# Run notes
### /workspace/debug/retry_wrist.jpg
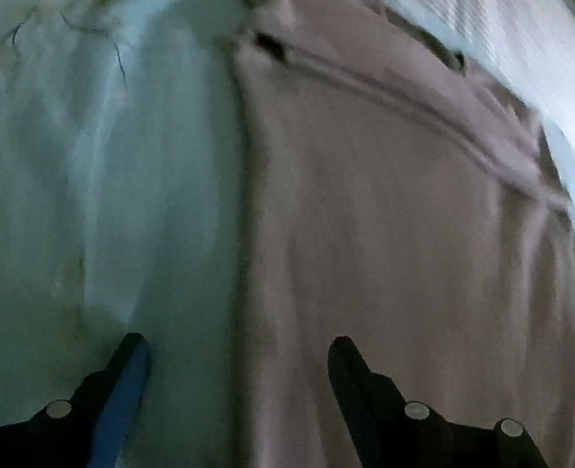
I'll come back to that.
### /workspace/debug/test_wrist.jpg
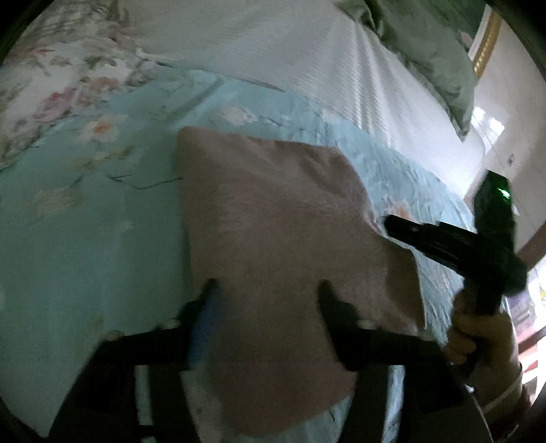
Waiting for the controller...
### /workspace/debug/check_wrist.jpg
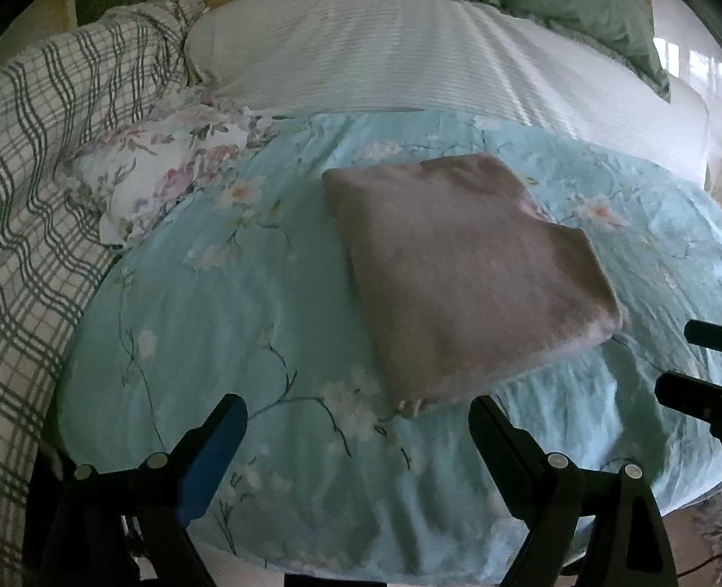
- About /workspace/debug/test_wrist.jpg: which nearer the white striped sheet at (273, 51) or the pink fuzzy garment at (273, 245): the pink fuzzy garment
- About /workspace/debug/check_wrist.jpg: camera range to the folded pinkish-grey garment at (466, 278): 234 mm
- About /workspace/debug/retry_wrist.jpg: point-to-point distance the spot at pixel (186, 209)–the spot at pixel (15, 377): 104 mm
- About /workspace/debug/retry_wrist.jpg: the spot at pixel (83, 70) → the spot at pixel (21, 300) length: 143 mm
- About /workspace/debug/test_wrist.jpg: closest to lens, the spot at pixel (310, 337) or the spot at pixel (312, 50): the spot at pixel (310, 337)
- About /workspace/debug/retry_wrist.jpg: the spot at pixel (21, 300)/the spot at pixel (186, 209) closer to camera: the spot at pixel (21, 300)
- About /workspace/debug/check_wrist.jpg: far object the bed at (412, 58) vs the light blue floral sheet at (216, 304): the bed
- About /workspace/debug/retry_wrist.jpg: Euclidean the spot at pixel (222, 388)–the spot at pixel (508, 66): 708 mm
